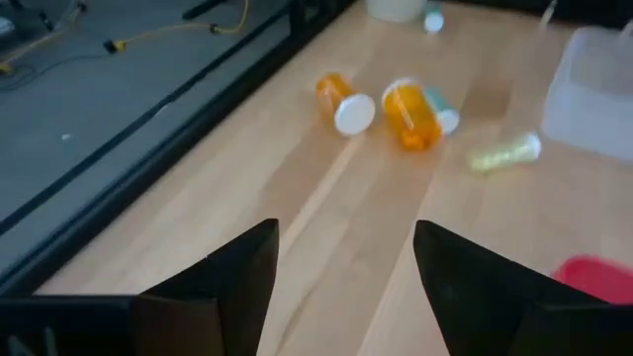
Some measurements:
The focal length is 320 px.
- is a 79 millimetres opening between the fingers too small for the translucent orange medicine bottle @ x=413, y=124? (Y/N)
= N
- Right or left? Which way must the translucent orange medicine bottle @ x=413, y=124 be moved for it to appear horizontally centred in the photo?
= left
